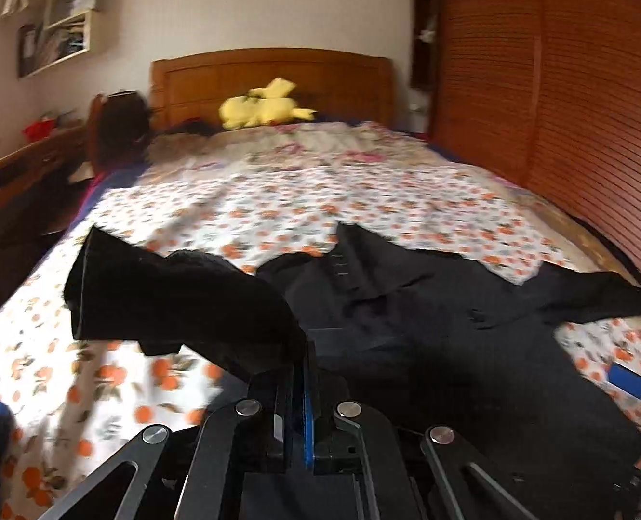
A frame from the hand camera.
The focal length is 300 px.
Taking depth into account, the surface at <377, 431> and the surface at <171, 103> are 185.6 cm apart.
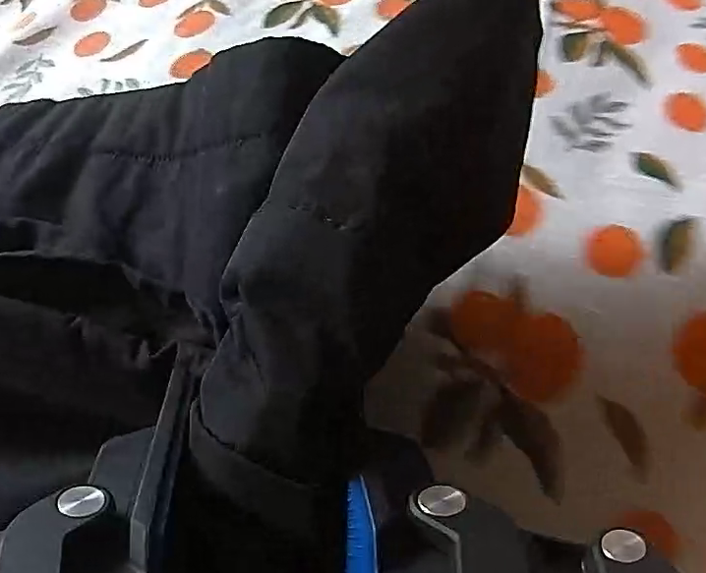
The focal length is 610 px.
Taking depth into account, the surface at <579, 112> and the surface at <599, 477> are 13.6 cm apart.
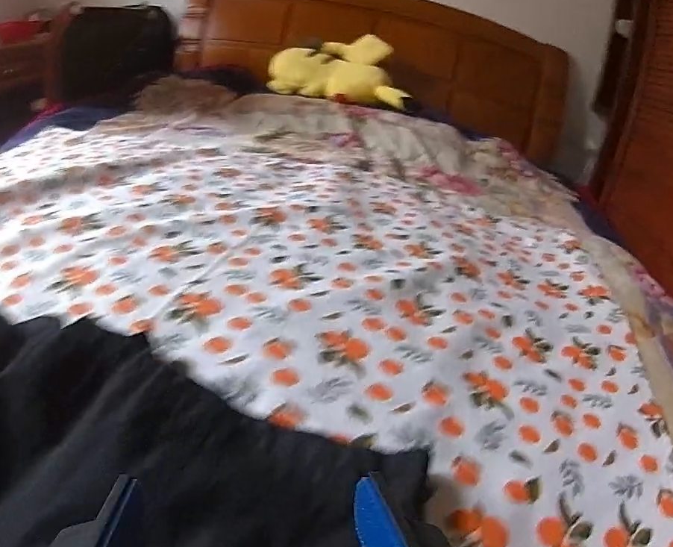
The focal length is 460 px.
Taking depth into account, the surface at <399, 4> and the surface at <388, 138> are 71.0 cm apart.
